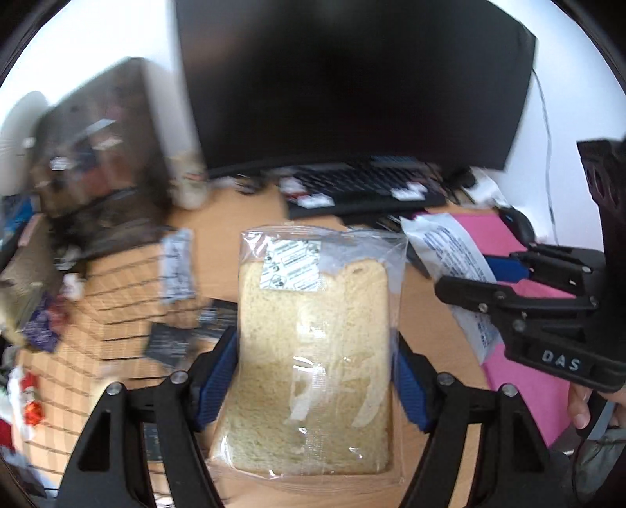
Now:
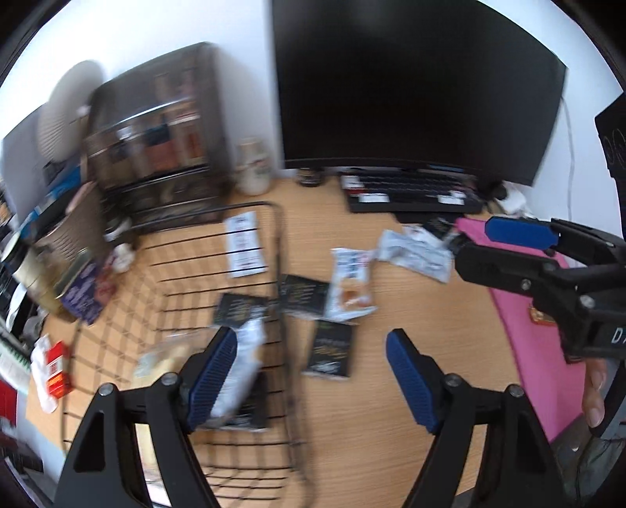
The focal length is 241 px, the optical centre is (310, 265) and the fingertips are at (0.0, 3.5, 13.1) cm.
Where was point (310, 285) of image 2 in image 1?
[233, 310]
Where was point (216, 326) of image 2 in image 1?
[148, 355]
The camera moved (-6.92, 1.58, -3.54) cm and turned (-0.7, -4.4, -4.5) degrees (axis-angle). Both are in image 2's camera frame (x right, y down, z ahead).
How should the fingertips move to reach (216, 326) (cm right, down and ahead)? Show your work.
Same point in image 1: (148, 355)
Lens distortion: too large to triangulate
Depth: about 25.4 cm
Right of the camera: about -10.7 cm
Down from the camera: about 6.9 cm
From the fingertips = (right, down, depth) - fingertips = (-10.7, 6.9, 25.4) - (0.0, 3.5, 13.1) = (-10.7, 3.4, 12.3) cm
Between the fingers? no
